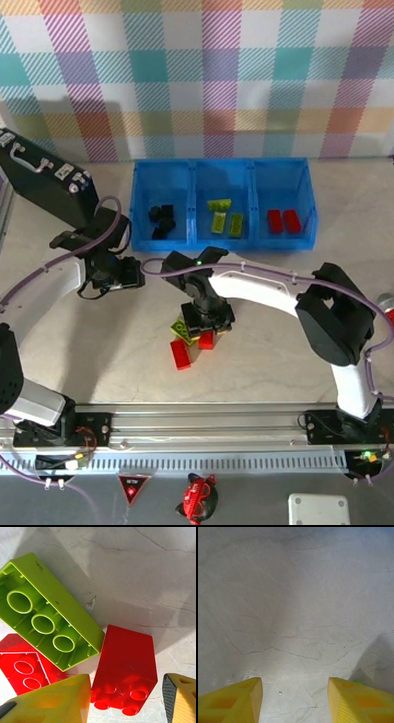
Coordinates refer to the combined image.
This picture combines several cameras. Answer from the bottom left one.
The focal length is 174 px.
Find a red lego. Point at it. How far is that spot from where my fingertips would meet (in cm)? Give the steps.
Where the fingertips would meet: at (126, 683), depth ≈ 9.3 cm
Red lego: at (125, 659), depth ≈ 9.2 cm
Forward = object depth − fingertip depth = 9.2 − 9.3 = -0.1 cm
Right of the fingertips ≈ -0.1 cm
Down from the fingertips ≈ -1.3 cm
Total distance = √(forward² + right² + down²) = √((-0.1)² + (-0.1)² + (-1.3)²) = 1.3 cm
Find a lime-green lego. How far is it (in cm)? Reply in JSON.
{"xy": [42, 610], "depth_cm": 9.2}
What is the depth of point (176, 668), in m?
0.14
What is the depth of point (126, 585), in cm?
10.2
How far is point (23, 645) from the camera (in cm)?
10.9
